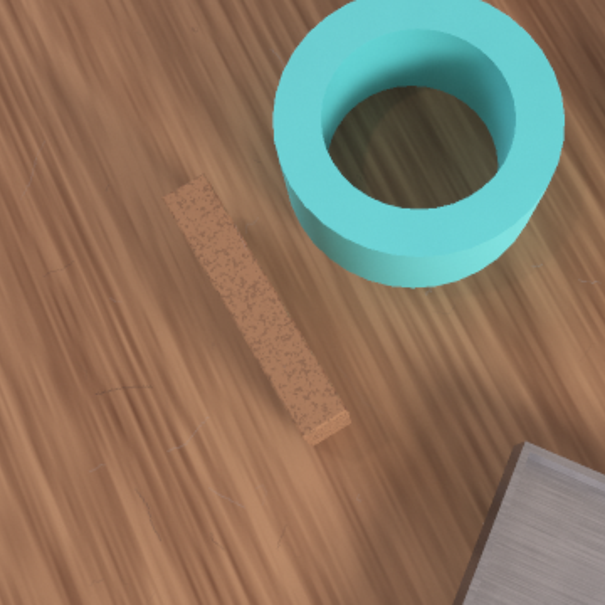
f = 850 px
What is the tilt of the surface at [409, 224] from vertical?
90 degrees.
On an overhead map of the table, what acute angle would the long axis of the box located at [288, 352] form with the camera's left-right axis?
59 degrees.
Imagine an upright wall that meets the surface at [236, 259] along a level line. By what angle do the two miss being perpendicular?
0 degrees.
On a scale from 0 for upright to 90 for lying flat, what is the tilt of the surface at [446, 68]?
0 degrees.
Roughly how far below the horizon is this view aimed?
76 degrees.
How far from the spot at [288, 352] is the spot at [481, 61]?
14.2 cm.
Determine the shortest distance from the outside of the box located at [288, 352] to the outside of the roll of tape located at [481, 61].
2.6 cm.
